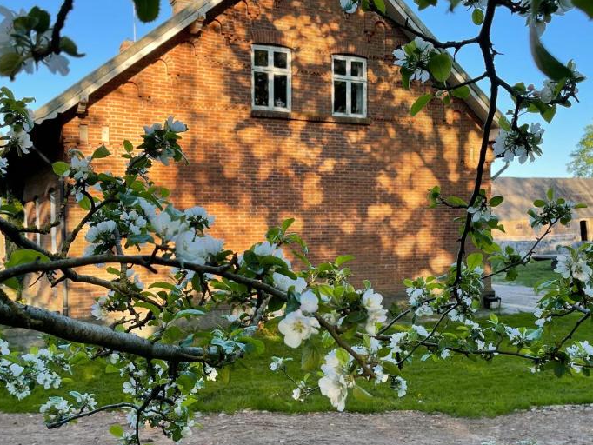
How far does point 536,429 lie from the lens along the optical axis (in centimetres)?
660

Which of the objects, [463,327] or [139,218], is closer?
[139,218]

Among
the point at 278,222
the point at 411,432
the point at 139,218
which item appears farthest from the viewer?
the point at 278,222

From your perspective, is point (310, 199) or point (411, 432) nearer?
point (411, 432)

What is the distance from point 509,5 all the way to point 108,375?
29.4ft

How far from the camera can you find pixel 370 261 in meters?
13.0

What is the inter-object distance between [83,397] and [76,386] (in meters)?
5.73

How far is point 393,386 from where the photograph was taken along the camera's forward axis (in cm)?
237

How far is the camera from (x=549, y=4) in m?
1.64

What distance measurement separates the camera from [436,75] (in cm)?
174

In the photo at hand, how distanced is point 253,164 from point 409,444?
7243 millimetres

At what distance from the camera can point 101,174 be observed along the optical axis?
8.21 ft

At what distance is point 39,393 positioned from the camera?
8.25m

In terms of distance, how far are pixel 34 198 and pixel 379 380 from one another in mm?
13365

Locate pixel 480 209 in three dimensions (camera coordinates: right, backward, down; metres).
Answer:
(0.74, -2.40, -0.05)

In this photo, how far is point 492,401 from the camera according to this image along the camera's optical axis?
25.3 ft

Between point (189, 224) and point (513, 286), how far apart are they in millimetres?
23248

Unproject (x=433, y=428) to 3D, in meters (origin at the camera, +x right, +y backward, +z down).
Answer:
(1.57, -6.72, 2.37)

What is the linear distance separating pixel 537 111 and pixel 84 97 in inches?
384

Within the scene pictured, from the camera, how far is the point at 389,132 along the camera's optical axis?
1336 centimetres

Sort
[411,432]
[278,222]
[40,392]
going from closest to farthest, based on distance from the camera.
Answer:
[411,432] → [40,392] → [278,222]

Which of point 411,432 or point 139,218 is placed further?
point 411,432

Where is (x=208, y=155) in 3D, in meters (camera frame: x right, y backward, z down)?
(-1.73, -11.78, -1.31)
